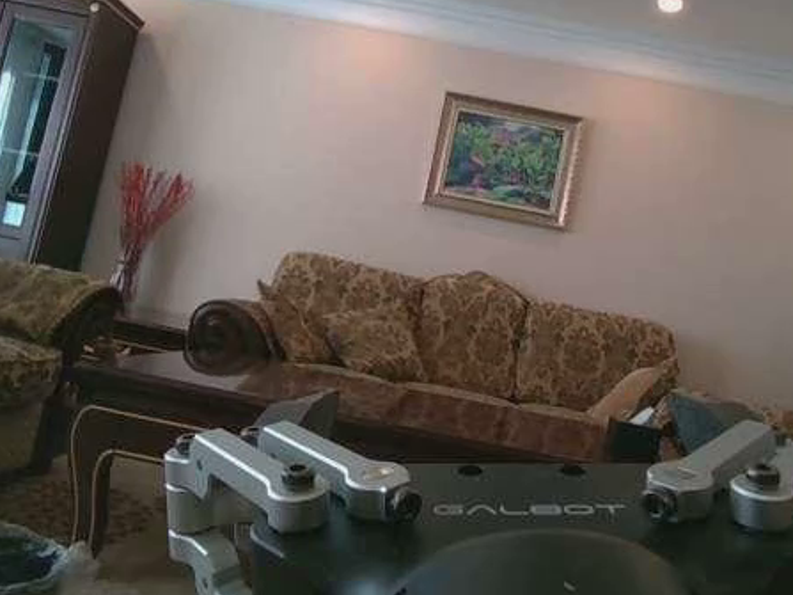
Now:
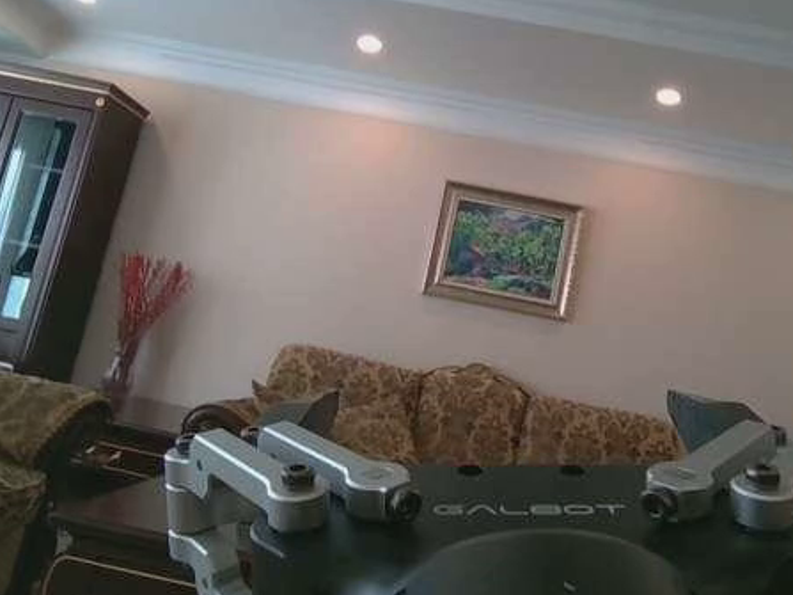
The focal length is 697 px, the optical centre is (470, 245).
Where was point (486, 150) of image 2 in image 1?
[486, 61]
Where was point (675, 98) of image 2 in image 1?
[676, 4]
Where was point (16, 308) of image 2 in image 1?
[18, 215]
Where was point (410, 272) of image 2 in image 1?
[410, 183]
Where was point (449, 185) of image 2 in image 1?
[449, 96]
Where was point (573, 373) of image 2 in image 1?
[572, 281]
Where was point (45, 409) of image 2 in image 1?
[58, 292]
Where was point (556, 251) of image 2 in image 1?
[555, 162]
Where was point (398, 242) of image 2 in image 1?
[398, 153]
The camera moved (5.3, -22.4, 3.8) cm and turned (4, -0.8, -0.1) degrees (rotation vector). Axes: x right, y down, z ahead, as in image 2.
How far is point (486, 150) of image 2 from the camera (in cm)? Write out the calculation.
Same point in image 1: (486, 61)
Lens distortion: small
With the camera's turn undone = (486, 61) rotated by (-4, 0.8, 0.1) degrees = (496, 112)
Shift in y = 112 − 150 = -38 px
Pixels from centre = 112 − 245 = -133 px
Depth = (focal length × move down − pixels from centre × move ahead) / shift = (697 × (-22.4) − (-133) × 3.8) / (-38) = (-15612.8 − (-505.4)) / (-38) = -15107.4 / (-38) = 397.6 cm
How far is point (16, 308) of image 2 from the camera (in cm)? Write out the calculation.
Same point in image 1: (18, 215)
Lens distortion: small
With the camera's turn undone = (18, 215) rotated by (-4, 0.8, 0.1) degrees = (32, 263)
Shift in y = 263 − 308 = -45 px
Pixels from centre = 263 − 245 = 18 px
Depth = (focal length × move down − pixels from centre × move ahead) / shift = (697 × (-22.4) − 18 × 3.8) / (-45) = (-15612.8 − 68.4) / (-45) = -15681.2 / (-45) = 348.5 cm
